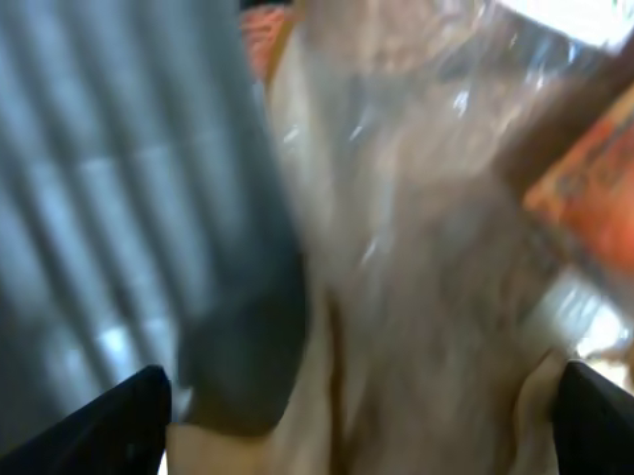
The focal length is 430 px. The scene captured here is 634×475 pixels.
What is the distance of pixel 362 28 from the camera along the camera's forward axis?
8.7 centimetres

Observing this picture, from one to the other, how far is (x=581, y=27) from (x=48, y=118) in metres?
0.111

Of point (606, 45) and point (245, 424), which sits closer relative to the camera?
point (606, 45)

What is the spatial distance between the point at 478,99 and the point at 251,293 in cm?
6.6

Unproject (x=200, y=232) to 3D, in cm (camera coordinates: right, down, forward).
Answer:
(-2.6, -0.1, 9.7)

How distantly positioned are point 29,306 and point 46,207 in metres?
0.023

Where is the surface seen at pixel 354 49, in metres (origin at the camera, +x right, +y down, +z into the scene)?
(0.008, -0.039, 0.088)

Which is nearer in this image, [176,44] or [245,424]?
[176,44]

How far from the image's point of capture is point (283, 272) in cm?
9.8

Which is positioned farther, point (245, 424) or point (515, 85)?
point (245, 424)

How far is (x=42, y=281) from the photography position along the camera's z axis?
3.92 inches

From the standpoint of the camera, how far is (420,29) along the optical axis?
0.283 ft

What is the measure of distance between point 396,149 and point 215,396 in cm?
7.3

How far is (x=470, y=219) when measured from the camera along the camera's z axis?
9.3 centimetres

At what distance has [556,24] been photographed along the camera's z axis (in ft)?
0.276

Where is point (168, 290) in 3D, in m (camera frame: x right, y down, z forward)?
(-0.034, 0.012, 0.100)

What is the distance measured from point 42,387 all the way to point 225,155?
0.069 meters

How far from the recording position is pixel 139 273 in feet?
0.327

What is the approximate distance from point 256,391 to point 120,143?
0.064 m

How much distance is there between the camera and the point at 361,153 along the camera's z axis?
0.092m

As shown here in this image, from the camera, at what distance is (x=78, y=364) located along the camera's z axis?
0.104 meters
